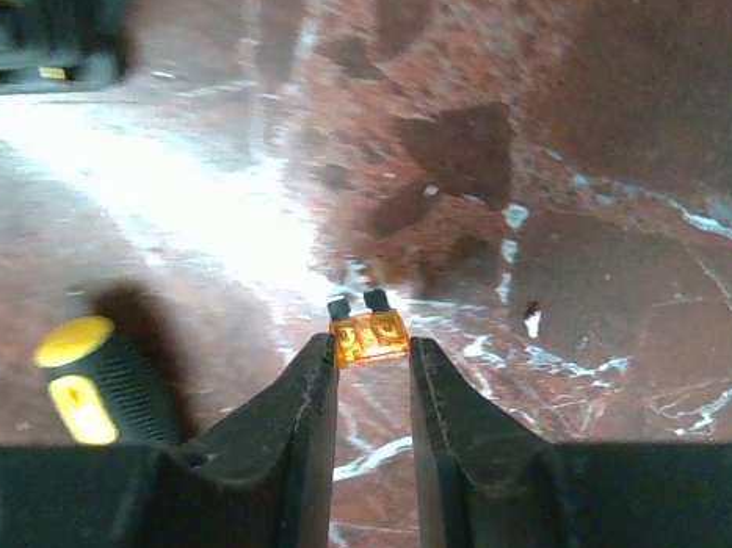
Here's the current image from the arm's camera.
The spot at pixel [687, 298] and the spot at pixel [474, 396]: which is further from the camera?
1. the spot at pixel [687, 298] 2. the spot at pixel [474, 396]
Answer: 1
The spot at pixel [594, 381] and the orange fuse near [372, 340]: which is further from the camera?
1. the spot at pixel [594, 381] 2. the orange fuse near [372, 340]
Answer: 1
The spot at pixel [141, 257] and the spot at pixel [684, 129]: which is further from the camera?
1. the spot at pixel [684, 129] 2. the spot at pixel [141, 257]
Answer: 2
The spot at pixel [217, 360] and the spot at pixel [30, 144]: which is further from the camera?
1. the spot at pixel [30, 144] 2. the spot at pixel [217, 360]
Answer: 2
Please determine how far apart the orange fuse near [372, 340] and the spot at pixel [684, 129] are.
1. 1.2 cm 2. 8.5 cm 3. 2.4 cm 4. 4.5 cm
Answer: 2
